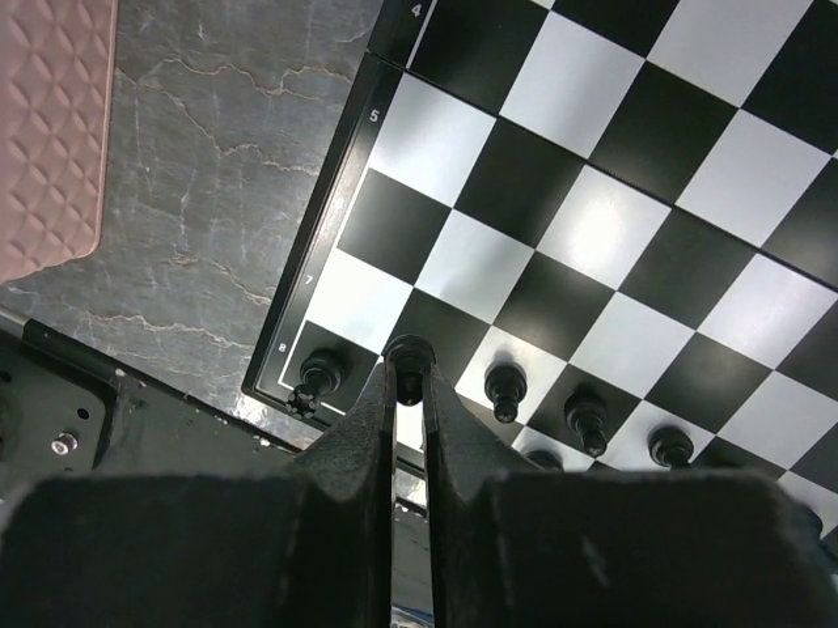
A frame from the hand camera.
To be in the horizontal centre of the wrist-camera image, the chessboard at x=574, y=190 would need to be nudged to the left.
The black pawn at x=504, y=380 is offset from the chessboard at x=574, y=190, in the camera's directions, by 2 cm left, 6 cm down and 2 cm forward.
